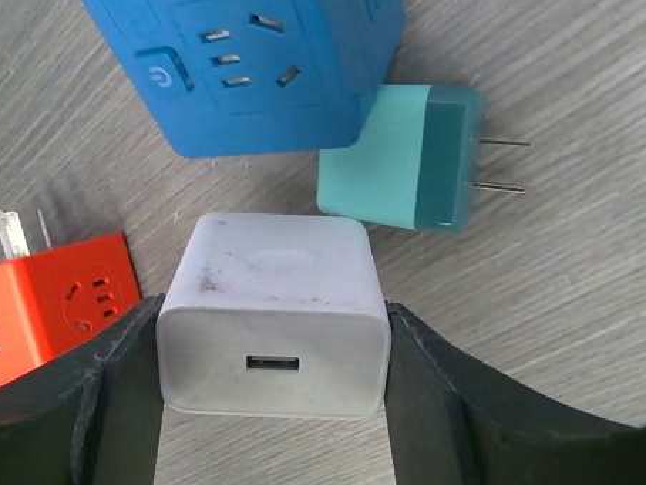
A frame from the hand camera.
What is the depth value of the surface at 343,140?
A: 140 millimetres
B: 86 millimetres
A
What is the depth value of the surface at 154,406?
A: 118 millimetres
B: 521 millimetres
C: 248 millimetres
A
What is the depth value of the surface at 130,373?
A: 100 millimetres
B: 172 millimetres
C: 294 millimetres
A
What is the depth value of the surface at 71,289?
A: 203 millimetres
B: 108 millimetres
A
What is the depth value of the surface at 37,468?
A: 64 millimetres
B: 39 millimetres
A
